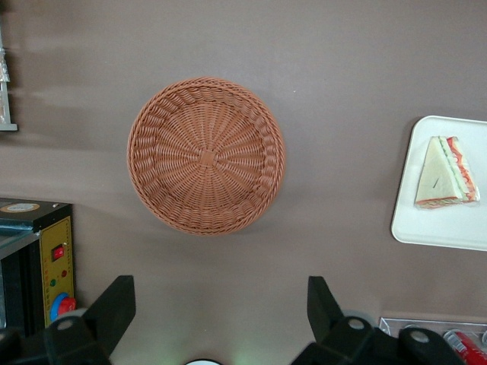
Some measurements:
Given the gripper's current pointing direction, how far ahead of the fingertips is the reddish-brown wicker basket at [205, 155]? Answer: 17 in
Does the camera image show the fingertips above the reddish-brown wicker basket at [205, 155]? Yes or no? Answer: No
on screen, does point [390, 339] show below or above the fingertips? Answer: Below
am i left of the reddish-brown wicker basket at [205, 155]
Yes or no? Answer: No
